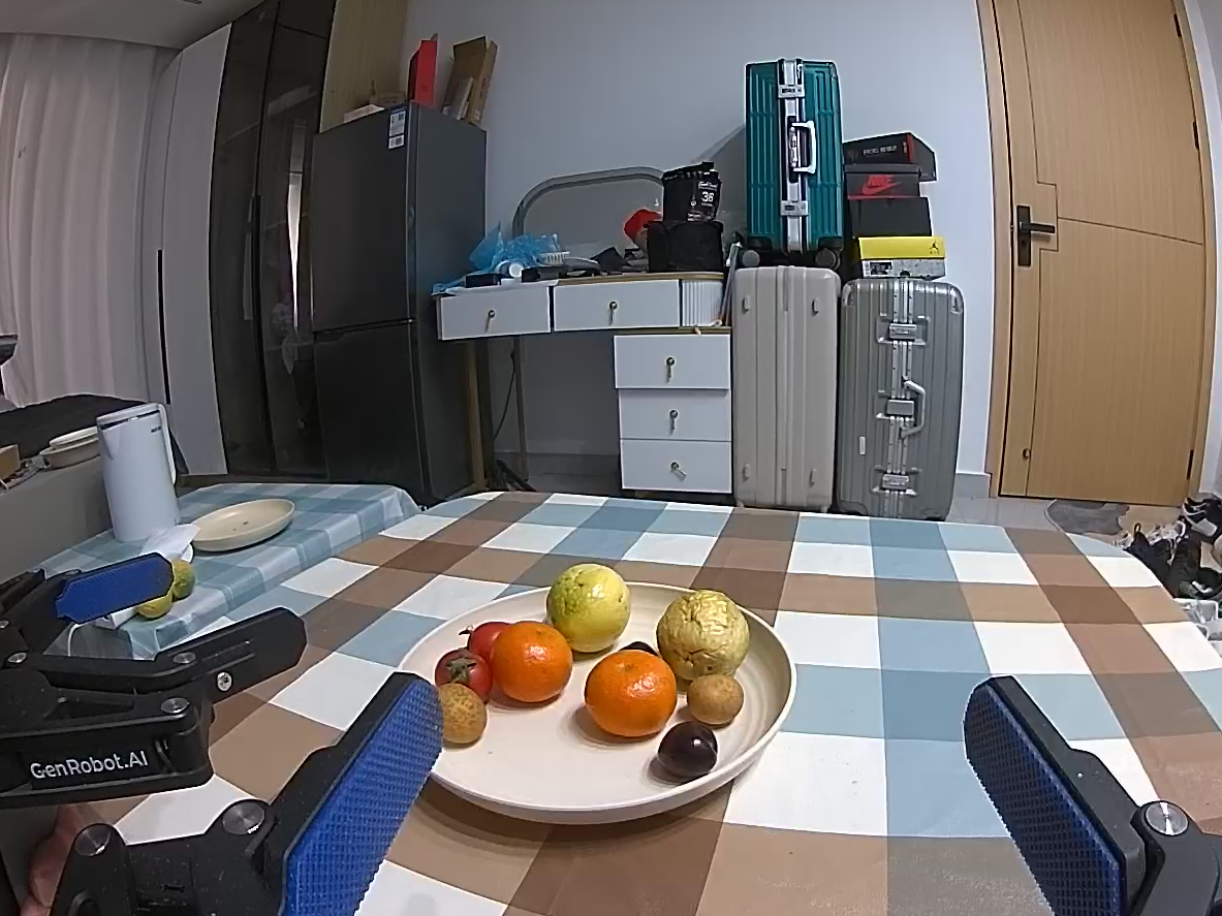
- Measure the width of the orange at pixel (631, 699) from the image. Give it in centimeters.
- 4.1 centimeters
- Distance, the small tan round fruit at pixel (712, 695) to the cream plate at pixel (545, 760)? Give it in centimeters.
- About 8.0 centimeters, straight-line.
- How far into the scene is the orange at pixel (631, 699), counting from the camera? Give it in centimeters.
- Roughly 26.5 centimeters.
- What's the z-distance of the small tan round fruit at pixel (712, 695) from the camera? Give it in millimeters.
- It's about 276 millimeters away.
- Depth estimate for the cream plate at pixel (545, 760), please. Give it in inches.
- The depth is 10.2 inches.
